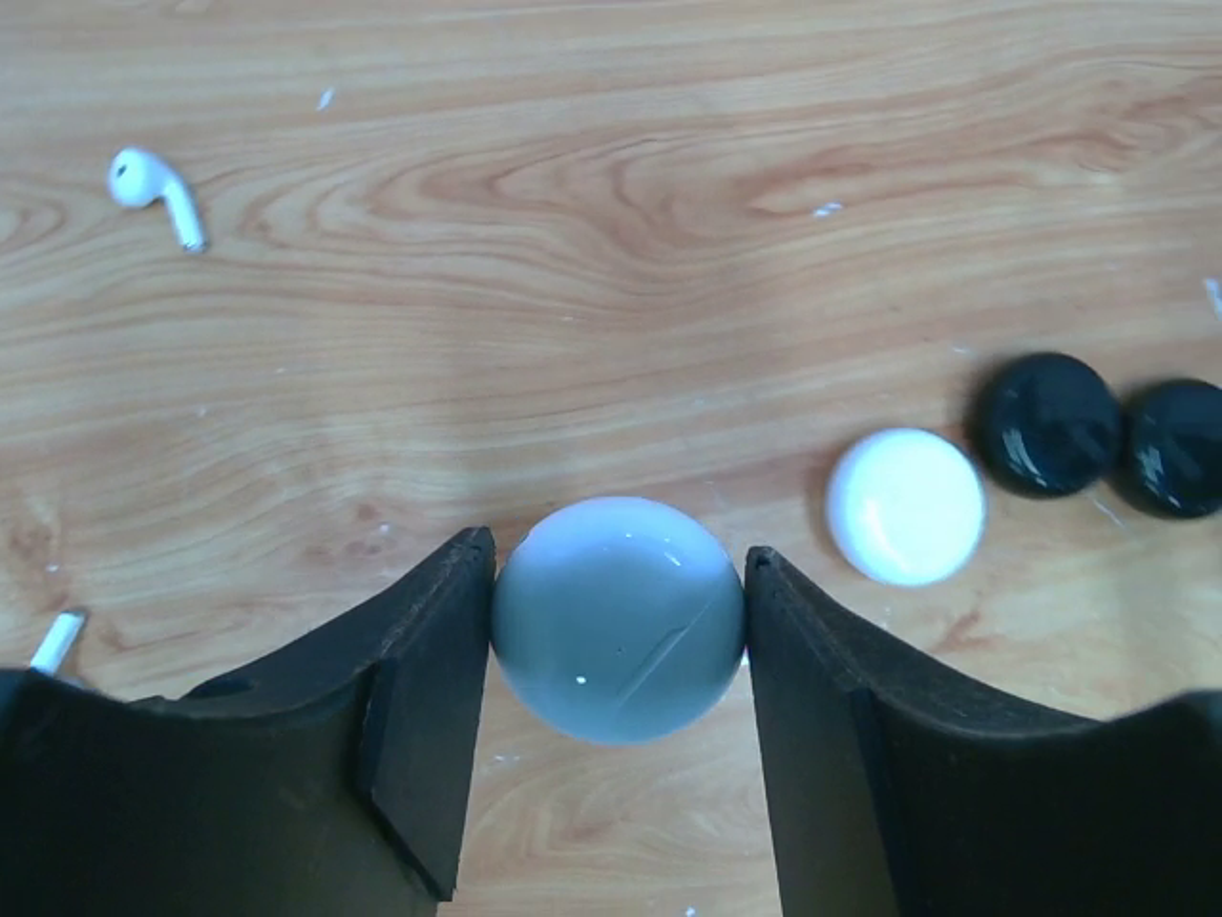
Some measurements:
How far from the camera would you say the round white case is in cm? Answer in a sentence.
The camera depth at the round white case is 13.3 cm.
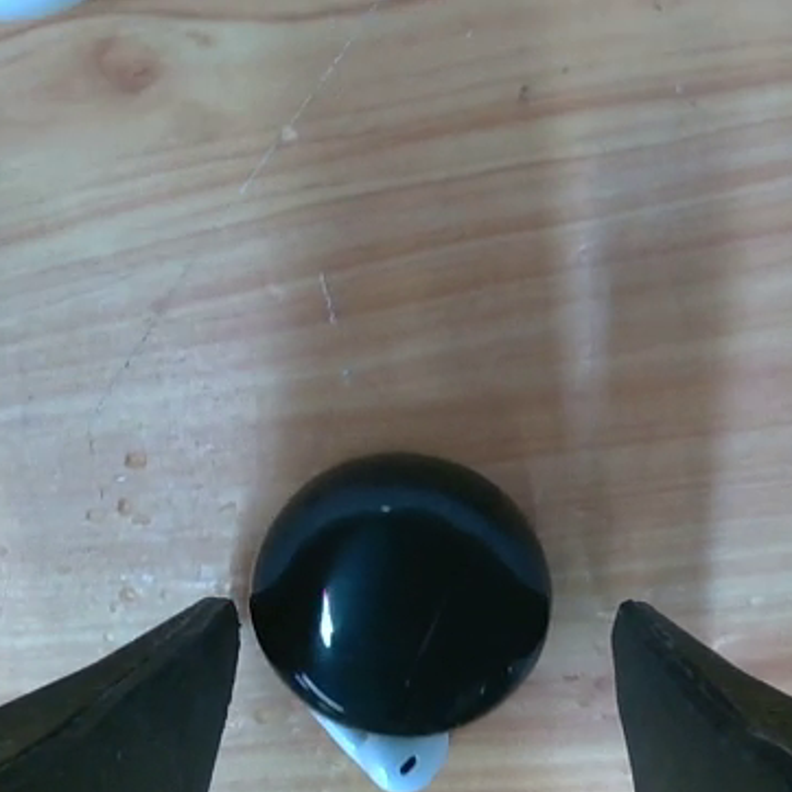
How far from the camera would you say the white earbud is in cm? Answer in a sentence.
The camera depth at the white earbud is 15.4 cm.
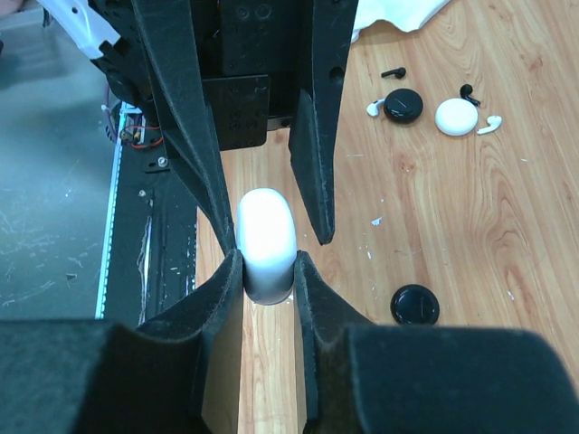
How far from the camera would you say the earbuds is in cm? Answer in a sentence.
The camera depth at the earbuds is 43.4 cm.
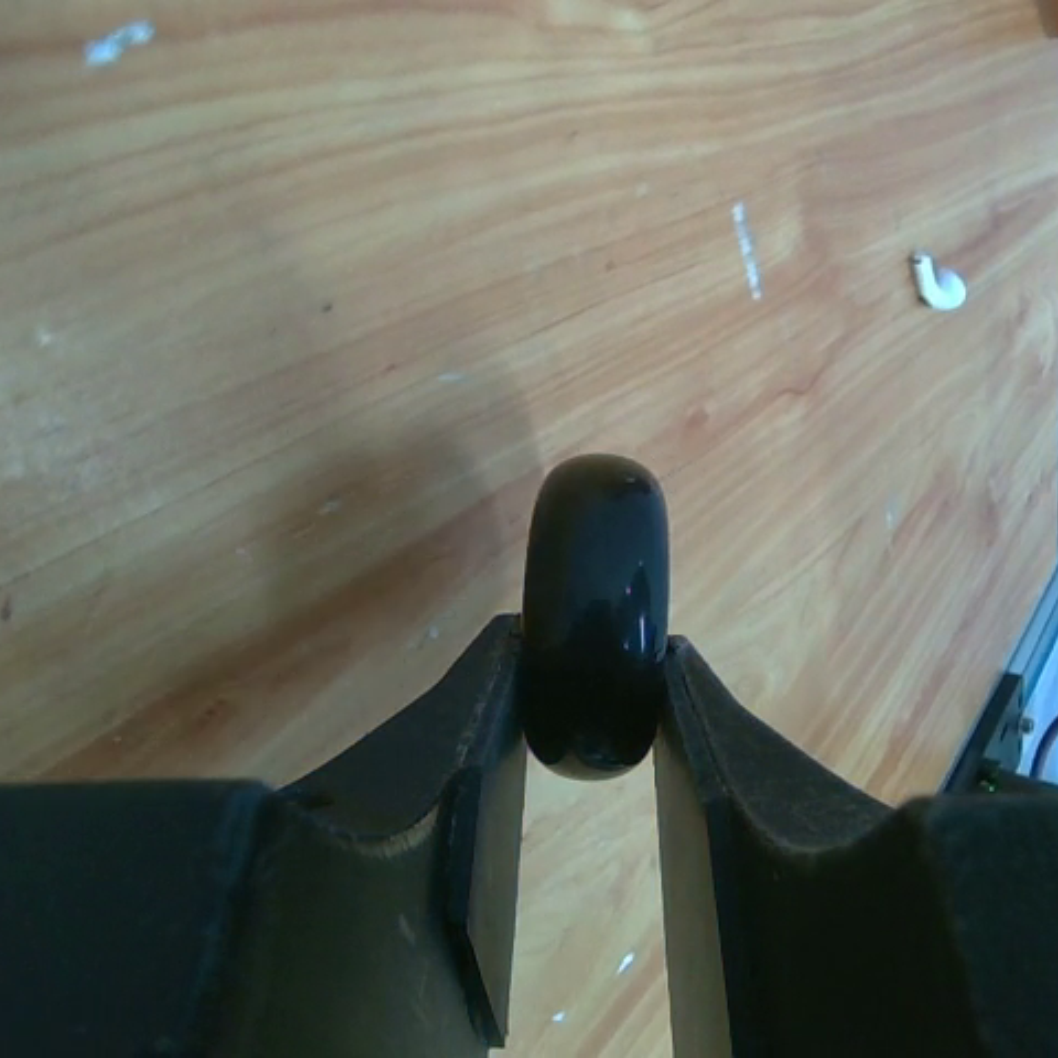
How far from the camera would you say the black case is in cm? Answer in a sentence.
The camera depth at the black case is 11.2 cm.
